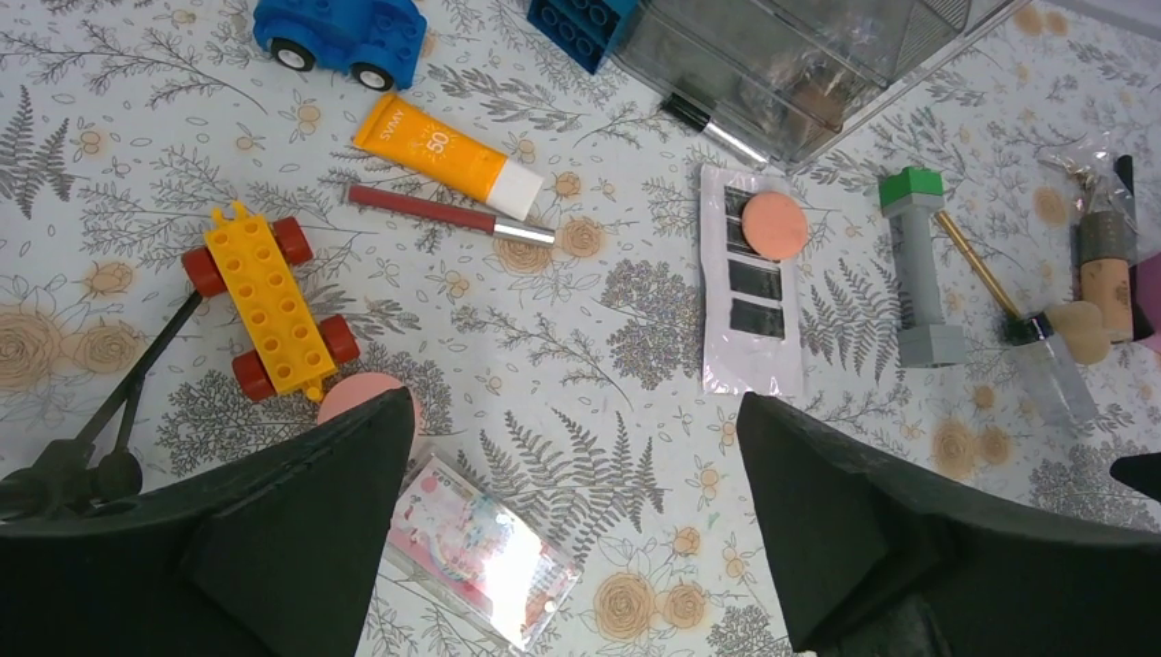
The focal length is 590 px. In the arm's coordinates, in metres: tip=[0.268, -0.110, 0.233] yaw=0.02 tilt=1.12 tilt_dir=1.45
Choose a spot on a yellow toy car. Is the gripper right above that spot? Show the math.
Yellow toy car: at (270, 300)
Where the gripper would land: (475, 445)
Error right in the picture ~ -0.116 m
Error up in the picture ~ 0.073 m
Picture right, in the arm's axes = (cos(yaw), sin(yaw)) = (cos(0.02), sin(0.02)) = (1.000, 0.020)
Picture up, in the arm's axes = (-sin(yaw), cos(yaw)) = (-0.020, 1.000)
Move = error right * picture right + error up * picture up = -0.116 * (1.000, 0.020) + 0.073 * (-0.020, 1.000) = (-0.117, 0.071) m
New position = tip + move = (0.268, -0.110) + (-0.117, 0.071) = (0.151, -0.039) m
Distance to move = sqrt((-0.117)**2 + 0.071**2) = 0.137 m
Lined up (within 0.02 m)? 0.137 >= 0.02, so no
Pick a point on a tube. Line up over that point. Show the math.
Tube: at (922, 267)
Where the gripper would land: (475, 445)
Error right in the picture ~ 0.337 m
Error up in the picture ~ 0.139 m
Picture right, in the arm's axes = (cos(yaw), sin(yaw)) = (cos(0.02), sin(0.02)) = (1.000, 0.020)
Picture up, in the arm's axes = (-sin(yaw), cos(yaw)) = (-0.020, 1.000)
Move = error right * picture right + error up * picture up = 0.337 * (1.000, 0.020) + 0.139 * (-0.020, 1.000) = (0.334, 0.146) m
New position = tip + move = (0.268, -0.110) + (0.334, 0.146) = (0.602, 0.036) m
Distance to move = sqrt(0.334**2 + 0.146**2) = 0.365 m
Lined up before moving (within 0.02 m)? 0.365 >= 0.02, so no
